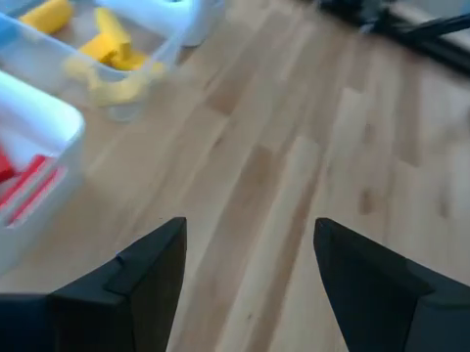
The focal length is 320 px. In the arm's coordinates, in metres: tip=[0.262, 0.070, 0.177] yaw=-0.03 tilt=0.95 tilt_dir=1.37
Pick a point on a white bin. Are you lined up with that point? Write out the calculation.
White bin: at (34, 123)
Spot straight below the gripper: (188, 324)
Gap right in the image ≈ -0.158 m
Gap up in the image ≈ 0.157 m
Image right, in the arm's axes = (cos(yaw), sin(yaw)) = (cos(-0.03), sin(-0.03)) = (1.000, -0.030)
Image up, in the arm's axes = (-sin(yaw), cos(yaw)) = (0.030, 1.000)
Move = gap right · image right + gap up · image up = -0.158 · (1.000, -0.030) + 0.157 · (0.030, 1.000) = (-0.153, 0.162) m
Goal = tip + move = (0.262, 0.070) + (-0.153, 0.162) = (0.109, 0.232) m
Distance to move = √((-0.153)² + 0.162²) = 0.223 m
Lined up (within 0.02 m)? 0.223 ≥ 0.02, so no
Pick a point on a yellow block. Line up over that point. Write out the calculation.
Yellow block: at (47, 18)
Spot straight below the gripper: (188, 324)
Gap right in the image ≈ -0.196 m
Gap up in the image ≈ 0.324 m
Image right, in the arm's axes = (cos(yaw), sin(yaw)) = (cos(-0.03), sin(-0.03)) = (1.000, -0.030)
Image up, in the arm's axes = (-sin(yaw), cos(yaw)) = (0.030, 1.000)
Move = gap right · image right + gap up · image up = -0.196 · (1.000, -0.030) + 0.324 · (0.030, 1.000) = (-0.186, 0.330) m
Goal = tip + move = (0.262, 0.070) + (-0.186, 0.330) = (0.076, 0.400) m
Distance to move = √((-0.186)² + 0.330²) = 0.379 m
Lined up before the move (within 0.02 m)? 0.379 ≥ 0.02, so no
